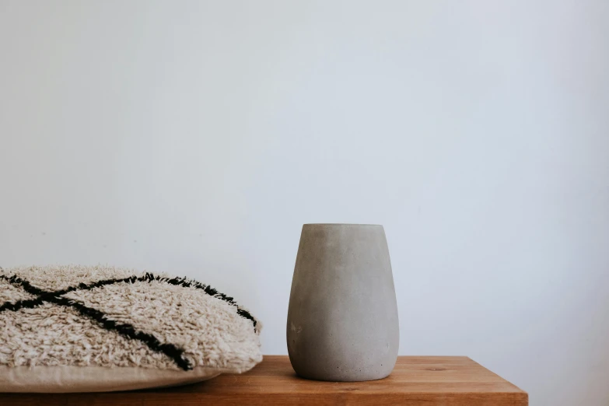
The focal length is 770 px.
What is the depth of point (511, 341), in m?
1.337
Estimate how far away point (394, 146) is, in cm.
135.0
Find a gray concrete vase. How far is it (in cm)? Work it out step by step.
Position in the image: (342, 305)
Edge pixels: (342, 224), (344, 379)
Apparent span = √((344 − 342)² + (379 − 224)²) = 155 px
Real span ≈ 21.0 cm
Distance from the camera = focal length × real span ÷ apparent span = 770 × 21.0 ÷ 155 = 104.3 cm
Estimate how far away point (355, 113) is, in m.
1.347
